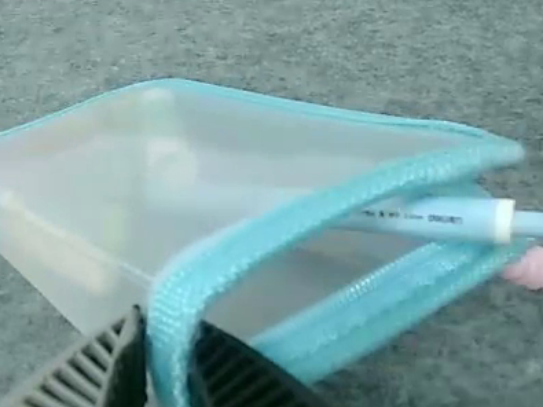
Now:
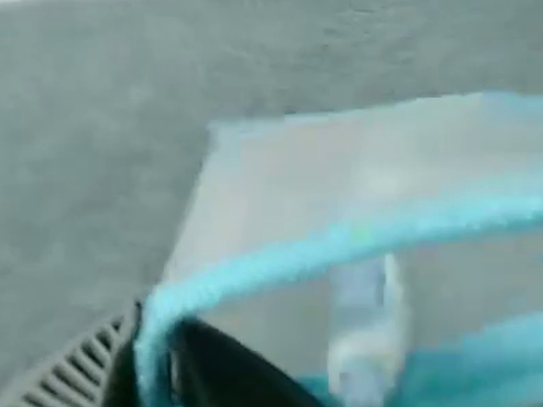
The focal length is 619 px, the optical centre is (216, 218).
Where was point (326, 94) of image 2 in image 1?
[275, 80]
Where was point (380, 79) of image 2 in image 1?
[327, 63]
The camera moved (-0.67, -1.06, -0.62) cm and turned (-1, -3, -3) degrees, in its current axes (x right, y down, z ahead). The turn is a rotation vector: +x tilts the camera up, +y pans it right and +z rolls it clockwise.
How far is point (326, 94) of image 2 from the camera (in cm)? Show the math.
Same point in image 1: (275, 80)
Lens distortion: small
Without the rotation = (275, 80) rotated by (1, 3, 3) degrees = (316, 72)
Parallax in y = 72 − 94 = -22 px
Pixels from centre = 72 − 218 = -146 px
Depth = (focal length × move down − pixels from centre × move ahead) / parallax = (619 × (-1.06) − (-146) × (-0.62)) / (-22) = (-656.14 − 90.52) / (-22) = -746.66 / (-22) = 33.9 cm
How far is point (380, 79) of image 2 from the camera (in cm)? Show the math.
Same point in image 1: (327, 63)
Lens distortion: small
Without the rotation = (327, 63) rotated by (1, 3, 3) degrees = (370, 57)
Parallax in y = 57 − 79 = -22 px
Pixels from centre = 57 − 218 = -161 px
Depth = (focal length × move down − pixels from centre × move ahead) / parallax = (619 × (-1.06) − (-161) × (-0.62)) / (-22) = (-656.14 − 99.82) / (-22) = -755.96 / (-22) = 34.4 cm
